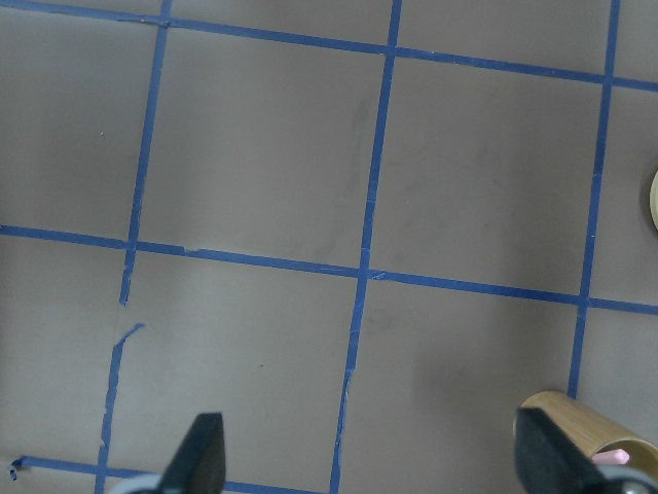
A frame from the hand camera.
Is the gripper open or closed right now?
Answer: It is open.
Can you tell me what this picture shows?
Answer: A gripper's two dark fingers are over a grey surface marked with a grid of blue lines, with a tan cup lying on its side with something pink in its opening at the lower right and part of a pale round object at the right edge.
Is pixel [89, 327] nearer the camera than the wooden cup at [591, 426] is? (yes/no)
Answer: No.
